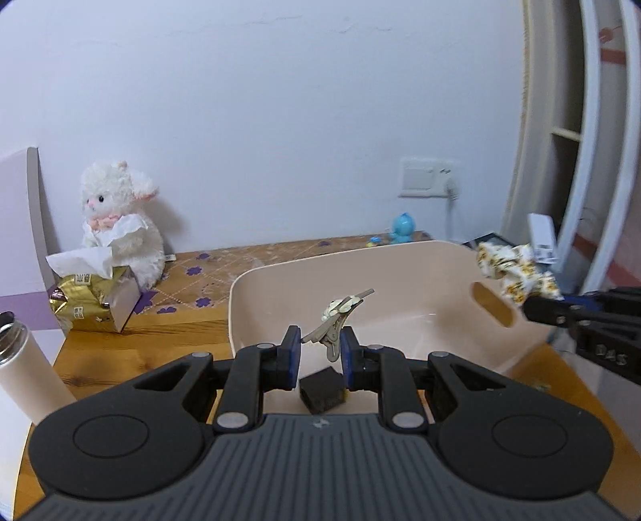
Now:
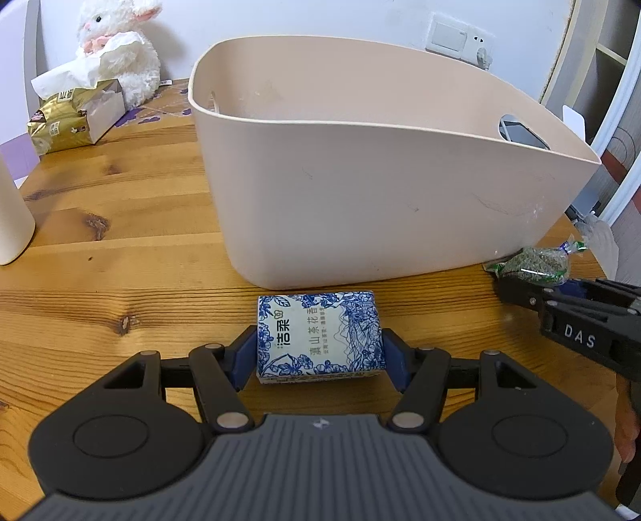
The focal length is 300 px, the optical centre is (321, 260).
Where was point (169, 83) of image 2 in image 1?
[173, 258]
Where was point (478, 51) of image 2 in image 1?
[446, 183]
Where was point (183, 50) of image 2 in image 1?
[182, 223]
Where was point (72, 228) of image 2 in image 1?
hidden
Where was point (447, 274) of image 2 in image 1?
hidden
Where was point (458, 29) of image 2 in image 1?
[426, 168]
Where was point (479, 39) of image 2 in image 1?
[446, 171]
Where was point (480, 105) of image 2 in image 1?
[453, 275]
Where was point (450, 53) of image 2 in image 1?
[421, 194]
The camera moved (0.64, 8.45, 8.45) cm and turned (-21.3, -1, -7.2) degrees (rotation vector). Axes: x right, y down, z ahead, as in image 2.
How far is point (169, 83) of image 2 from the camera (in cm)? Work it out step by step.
Match in image 1: (173, 258)
Lens distortion: too large to triangulate
Estimated depth ≈ 42.4 cm
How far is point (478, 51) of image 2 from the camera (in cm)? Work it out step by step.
Match in image 1: (446, 183)
Lens distortion: too large to triangulate
Estimated depth ≈ 46.8 cm
